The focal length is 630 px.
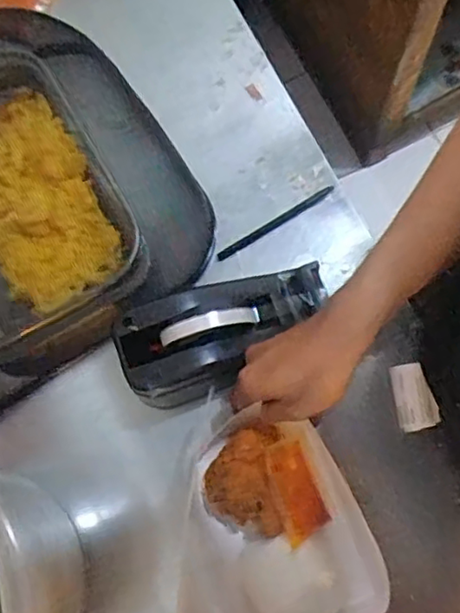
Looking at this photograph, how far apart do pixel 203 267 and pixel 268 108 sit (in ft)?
0.609

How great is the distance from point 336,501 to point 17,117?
1.620 feet

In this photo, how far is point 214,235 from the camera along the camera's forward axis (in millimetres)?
640

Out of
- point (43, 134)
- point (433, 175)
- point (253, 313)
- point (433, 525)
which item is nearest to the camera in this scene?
point (433, 175)

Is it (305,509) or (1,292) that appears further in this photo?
(1,292)

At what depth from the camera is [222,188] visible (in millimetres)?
656

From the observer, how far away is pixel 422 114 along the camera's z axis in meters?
1.373

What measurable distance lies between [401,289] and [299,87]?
3.090 feet

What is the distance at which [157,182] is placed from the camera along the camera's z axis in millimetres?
648

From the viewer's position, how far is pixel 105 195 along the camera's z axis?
63.3 cm

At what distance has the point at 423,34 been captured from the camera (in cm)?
105.9

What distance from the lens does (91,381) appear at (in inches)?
24.47

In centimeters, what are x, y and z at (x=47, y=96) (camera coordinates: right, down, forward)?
(-19.2, -22.0, 66.8)

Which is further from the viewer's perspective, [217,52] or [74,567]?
[217,52]

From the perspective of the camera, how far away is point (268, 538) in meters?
0.534

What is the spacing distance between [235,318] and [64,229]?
0.716 feet

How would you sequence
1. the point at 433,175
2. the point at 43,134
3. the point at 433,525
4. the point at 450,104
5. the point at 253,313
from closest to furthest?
the point at 433,175, the point at 253,313, the point at 433,525, the point at 43,134, the point at 450,104

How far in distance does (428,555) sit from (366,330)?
0.251m

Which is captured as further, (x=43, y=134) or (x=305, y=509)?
(x=43, y=134)

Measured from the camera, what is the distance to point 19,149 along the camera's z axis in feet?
2.092

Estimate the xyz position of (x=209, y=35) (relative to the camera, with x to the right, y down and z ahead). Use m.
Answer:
(-0.023, -0.296, 0.704)

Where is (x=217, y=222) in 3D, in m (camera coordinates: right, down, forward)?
(-0.012, -0.084, 0.645)

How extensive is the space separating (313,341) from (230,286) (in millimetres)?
113
